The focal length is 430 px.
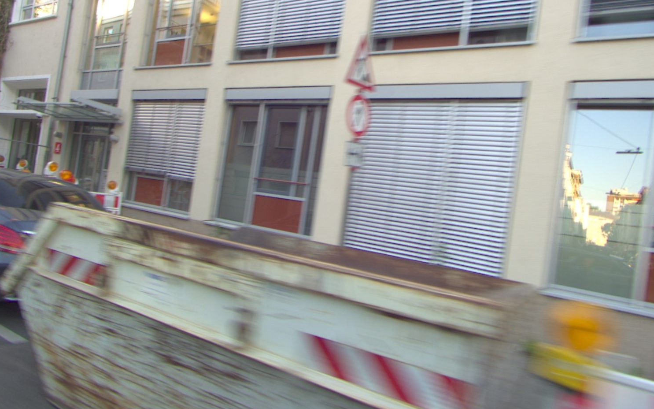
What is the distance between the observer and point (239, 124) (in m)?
9.66

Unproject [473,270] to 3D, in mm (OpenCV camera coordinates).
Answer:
(2057, 892, 6120)

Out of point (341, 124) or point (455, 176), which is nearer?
point (455, 176)

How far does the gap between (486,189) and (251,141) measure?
18.6ft

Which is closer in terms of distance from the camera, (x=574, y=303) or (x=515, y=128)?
(x=574, y=303)

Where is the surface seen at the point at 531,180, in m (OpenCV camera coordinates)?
(2.74, -0.31, 5.80)

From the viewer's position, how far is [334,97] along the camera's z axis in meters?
7.49

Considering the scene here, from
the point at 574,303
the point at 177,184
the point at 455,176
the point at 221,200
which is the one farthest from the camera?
the point at 177,184

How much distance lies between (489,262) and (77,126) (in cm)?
1145

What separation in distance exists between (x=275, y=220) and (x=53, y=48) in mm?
9679

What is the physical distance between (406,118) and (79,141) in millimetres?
9861

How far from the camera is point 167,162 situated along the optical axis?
385 inches

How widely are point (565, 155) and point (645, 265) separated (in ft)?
5.20

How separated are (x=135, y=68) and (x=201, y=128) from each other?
9.24 ft

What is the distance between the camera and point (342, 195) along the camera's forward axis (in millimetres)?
7280

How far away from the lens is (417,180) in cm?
666

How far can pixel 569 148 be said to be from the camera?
564 cm

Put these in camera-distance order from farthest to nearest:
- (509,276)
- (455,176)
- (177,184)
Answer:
(177,184) > (455,176) > (509,276)

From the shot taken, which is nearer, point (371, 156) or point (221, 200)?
point (371, 156)

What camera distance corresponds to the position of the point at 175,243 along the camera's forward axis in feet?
29.6

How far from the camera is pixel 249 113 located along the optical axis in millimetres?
9819

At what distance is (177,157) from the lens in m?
9.58

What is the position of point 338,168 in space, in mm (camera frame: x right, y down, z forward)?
(194, -596, 7355)
